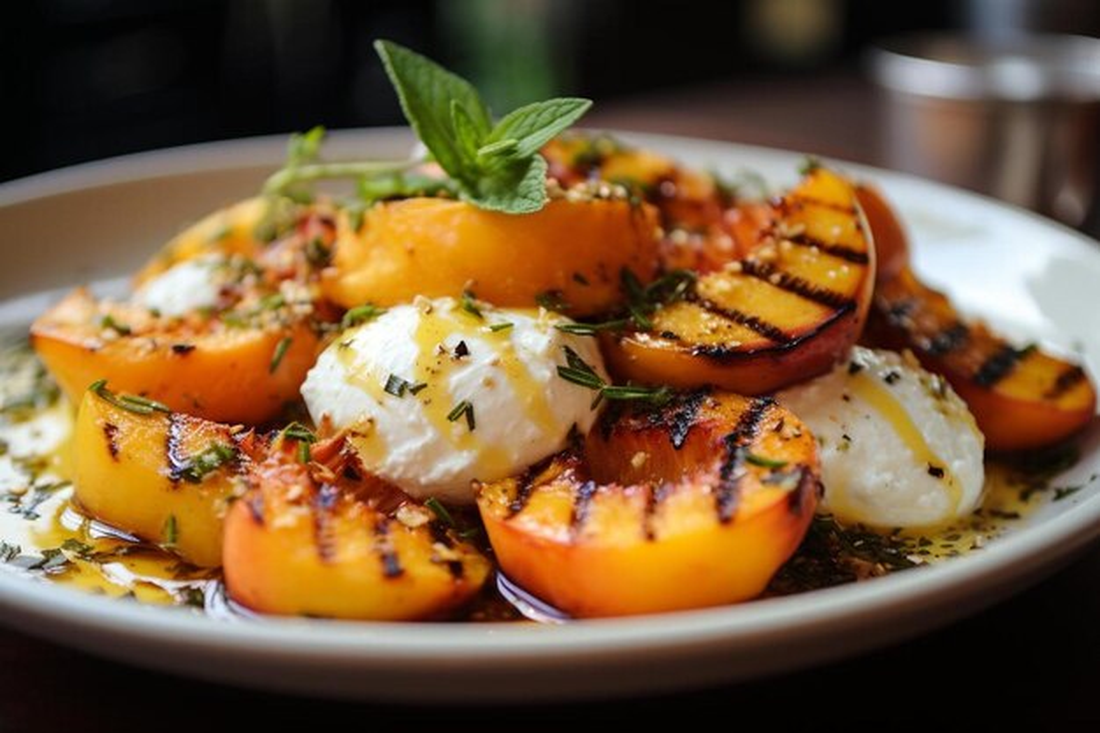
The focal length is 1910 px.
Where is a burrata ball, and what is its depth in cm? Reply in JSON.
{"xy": [450, 394], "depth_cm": 37.8}
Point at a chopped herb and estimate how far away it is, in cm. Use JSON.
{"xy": [603, 387], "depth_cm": 38.2}
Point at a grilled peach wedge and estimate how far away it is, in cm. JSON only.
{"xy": [661, 508], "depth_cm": 34.0}
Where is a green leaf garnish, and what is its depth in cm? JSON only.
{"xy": [447, 143], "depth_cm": 42.3}
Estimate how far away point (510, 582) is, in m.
0.358
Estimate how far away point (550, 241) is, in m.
0.406
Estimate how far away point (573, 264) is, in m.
0.409
